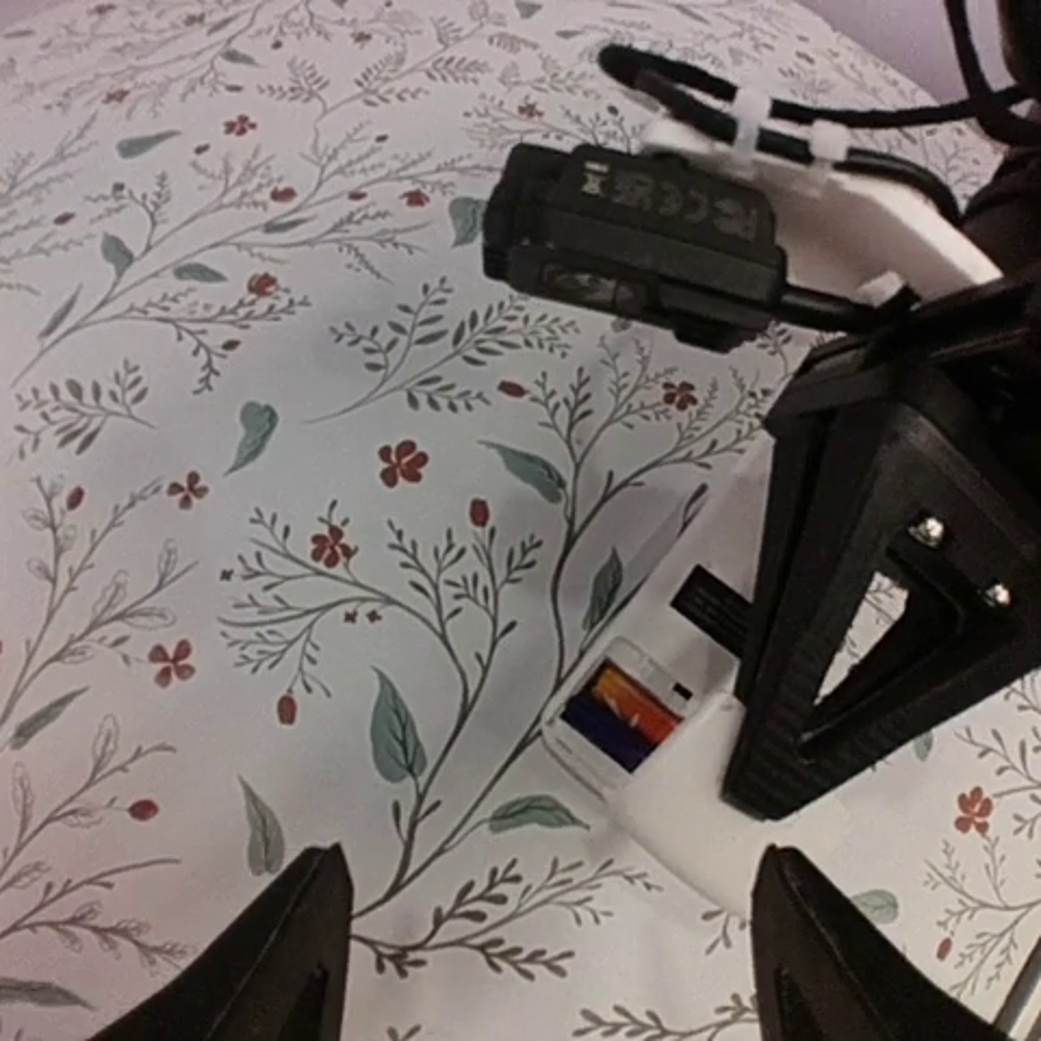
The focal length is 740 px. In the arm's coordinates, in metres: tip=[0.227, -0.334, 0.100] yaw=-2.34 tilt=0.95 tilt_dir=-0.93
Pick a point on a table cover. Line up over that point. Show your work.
Table cover: pixel (259, 510)
Where the gripper would land: (471, 885)
Offset right in the picture ≈ -0.068 m
Offset up in the picture ≈ 0.104 m
Picture right, in the arm's axes = (cos(yaw), sin(yaw)) = (cos(-2.34), sin(-2.34)) = (-0.696, -0.718)
Picture up, in the arm's axes = (-sin(yaw), cos(yaw)) = (0.718, -0.696)
Move = offset right × picture right + offset up × picture up = -0.068 × (-0.696, -0.718) + 0.104 × (0.718, -0.696) = (0.122, -0.024) m
New position = tip + move = (0.227, -0.334) + (0.122, -0.024) = (0.349, -0.358) m
Distance to move = √(0.122² + (-0.024)²) = 0.124 m
Lined up before the move (within 0.02 m)? 0.124 ≥ 0.02, so no
